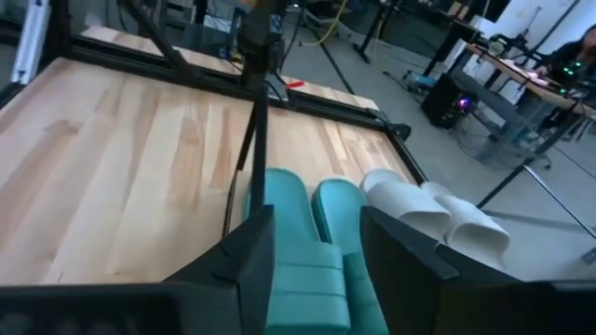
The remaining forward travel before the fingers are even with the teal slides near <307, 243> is 0.143 meters.
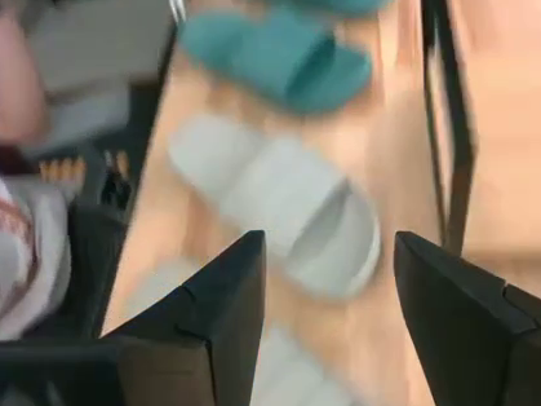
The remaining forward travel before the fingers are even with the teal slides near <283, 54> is 0.358 meters.
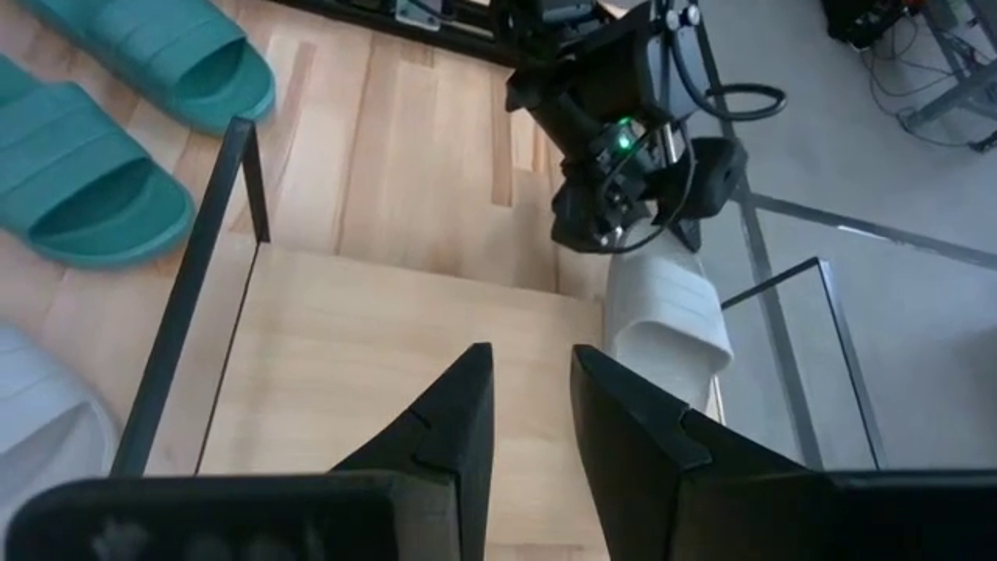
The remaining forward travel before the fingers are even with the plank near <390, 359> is 0.234 meters.
